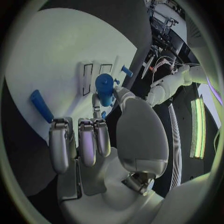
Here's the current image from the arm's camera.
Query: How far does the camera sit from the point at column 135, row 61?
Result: 308 mm.
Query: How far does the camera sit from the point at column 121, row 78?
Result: 280 mm.
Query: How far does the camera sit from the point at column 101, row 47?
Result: 99 mm.
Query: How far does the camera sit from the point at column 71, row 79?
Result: 91 mm.
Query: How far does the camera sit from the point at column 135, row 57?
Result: 273 mm.
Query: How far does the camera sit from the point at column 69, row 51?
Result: 61 mm.
